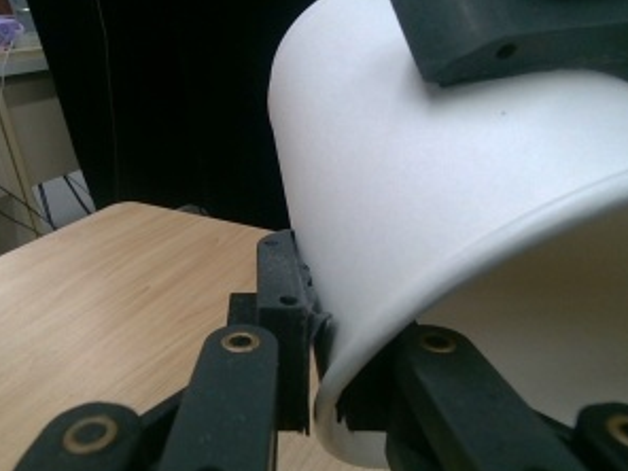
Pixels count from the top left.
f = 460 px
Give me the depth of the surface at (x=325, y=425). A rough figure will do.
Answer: 0.08 m
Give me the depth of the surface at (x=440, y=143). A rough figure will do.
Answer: 0.08 m
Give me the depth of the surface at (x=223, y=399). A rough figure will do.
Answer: 0.06 m
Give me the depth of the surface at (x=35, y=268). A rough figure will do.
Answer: 0.40 m
